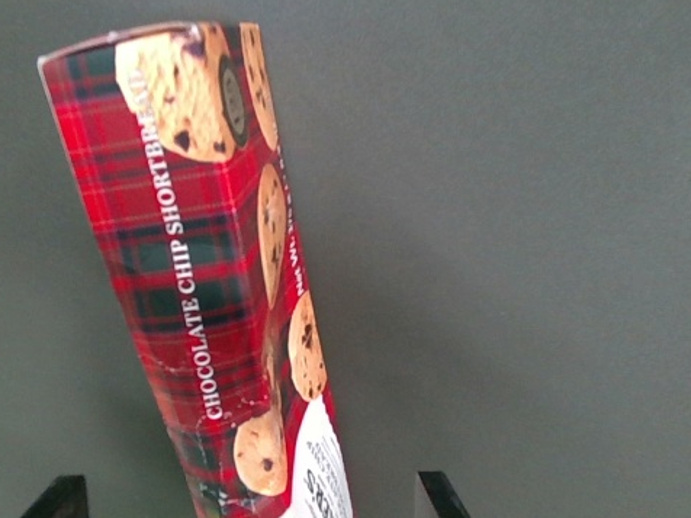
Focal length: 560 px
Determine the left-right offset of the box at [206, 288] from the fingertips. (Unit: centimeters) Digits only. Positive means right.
-0.9
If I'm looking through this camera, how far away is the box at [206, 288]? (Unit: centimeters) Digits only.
14.8
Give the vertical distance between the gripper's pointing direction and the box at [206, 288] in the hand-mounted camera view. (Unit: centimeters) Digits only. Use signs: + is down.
-5.6
